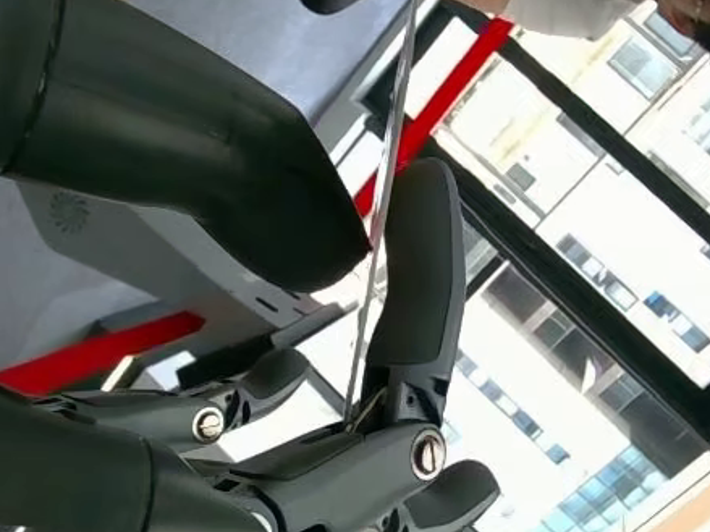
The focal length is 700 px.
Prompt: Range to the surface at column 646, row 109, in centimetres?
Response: 362.5 cm.

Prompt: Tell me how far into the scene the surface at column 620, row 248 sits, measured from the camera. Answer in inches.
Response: 147.6 in.

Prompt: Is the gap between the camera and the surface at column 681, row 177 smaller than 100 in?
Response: Nope.

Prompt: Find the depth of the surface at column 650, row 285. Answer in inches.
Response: 146.1 in.

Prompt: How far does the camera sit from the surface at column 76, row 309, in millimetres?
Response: 3247 mm.

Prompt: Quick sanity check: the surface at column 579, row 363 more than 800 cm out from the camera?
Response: Nope.

